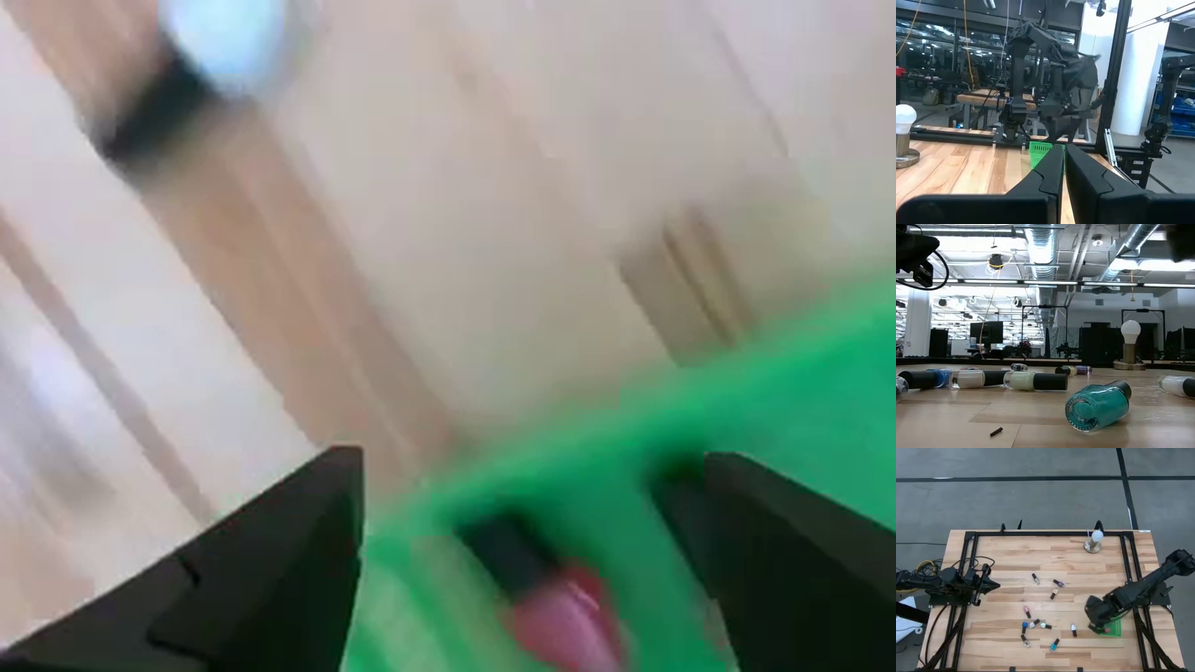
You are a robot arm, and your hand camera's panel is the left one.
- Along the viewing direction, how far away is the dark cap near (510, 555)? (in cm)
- ~20.9 centimeters
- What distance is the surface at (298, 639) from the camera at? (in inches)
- ~3.1 inches
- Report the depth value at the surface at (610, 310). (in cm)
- ~19.9 centimeters
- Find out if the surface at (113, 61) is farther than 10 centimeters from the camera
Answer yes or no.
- yes
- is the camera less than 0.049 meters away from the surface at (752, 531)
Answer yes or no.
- no
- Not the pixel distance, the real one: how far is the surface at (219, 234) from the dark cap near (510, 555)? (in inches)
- ~4.2 inches
